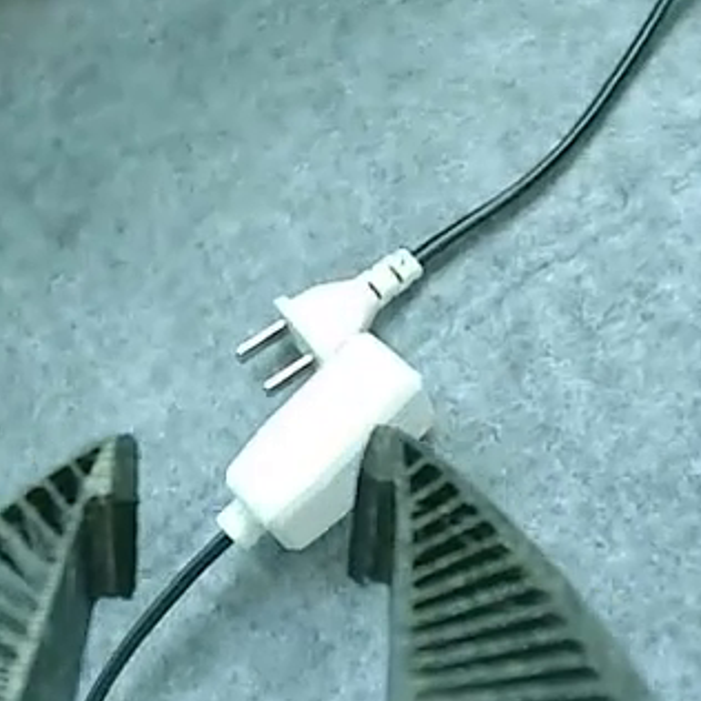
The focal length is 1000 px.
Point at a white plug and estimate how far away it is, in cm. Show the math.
Position in the image: (291, 480)
Edges: (234, 541), (406, 364)
Size in pixels = sqrt((406 - 234)^2 + (541 - 364)^2) = 247 px
Real size ≈ 5.7 cm
Distance = focal length * real size / size in pixels = 1000 * 5.7 / 247 = 23.1 cm
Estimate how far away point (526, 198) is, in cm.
26.7
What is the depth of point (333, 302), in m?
0.255
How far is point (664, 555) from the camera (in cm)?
22.0
